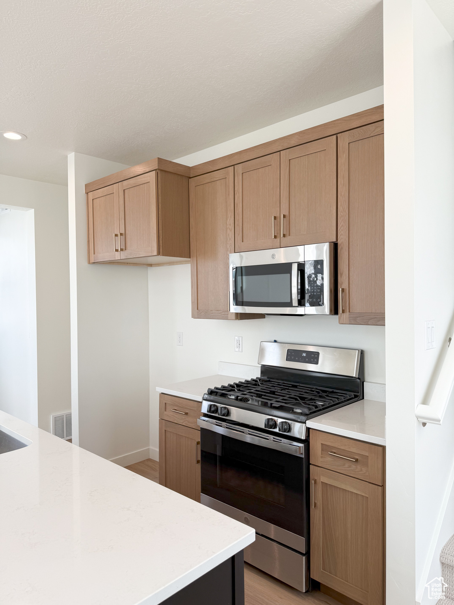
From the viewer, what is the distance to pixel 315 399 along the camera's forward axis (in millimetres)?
2258

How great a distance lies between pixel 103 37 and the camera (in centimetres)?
188

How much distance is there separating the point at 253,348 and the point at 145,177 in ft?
4.66

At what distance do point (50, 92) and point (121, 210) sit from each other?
2.99 ft

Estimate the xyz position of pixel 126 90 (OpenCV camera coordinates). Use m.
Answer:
(-0.57, -1.20, 2.37)

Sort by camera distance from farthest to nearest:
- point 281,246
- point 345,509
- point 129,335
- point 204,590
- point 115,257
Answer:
1. point 129,335
2. point 115,257
3. point 281,246
4. point 345,509
5. point 204,590

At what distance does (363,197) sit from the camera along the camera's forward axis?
208 cm

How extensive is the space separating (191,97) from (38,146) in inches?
55.8

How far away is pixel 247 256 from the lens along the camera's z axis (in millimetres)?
2598

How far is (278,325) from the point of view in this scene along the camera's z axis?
2.87 m

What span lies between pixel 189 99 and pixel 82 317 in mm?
1863

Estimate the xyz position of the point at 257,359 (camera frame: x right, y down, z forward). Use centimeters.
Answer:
(22, 40, 300)

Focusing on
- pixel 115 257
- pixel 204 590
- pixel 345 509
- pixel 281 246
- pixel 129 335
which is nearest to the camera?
pixel 204 590

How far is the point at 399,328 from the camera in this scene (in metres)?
1.61

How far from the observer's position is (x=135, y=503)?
3.77 feet

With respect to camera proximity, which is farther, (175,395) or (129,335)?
(129,335)

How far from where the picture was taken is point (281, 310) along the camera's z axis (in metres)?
2.43

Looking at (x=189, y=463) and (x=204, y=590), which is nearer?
(x=204, y=590)

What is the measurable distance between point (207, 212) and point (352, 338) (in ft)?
4.16

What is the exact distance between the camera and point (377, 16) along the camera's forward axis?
1771 millimetres

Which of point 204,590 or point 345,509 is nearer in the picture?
point 204,590

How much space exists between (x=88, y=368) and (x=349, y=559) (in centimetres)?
236

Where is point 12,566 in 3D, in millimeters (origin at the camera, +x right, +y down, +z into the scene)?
(-451, 555, 886)
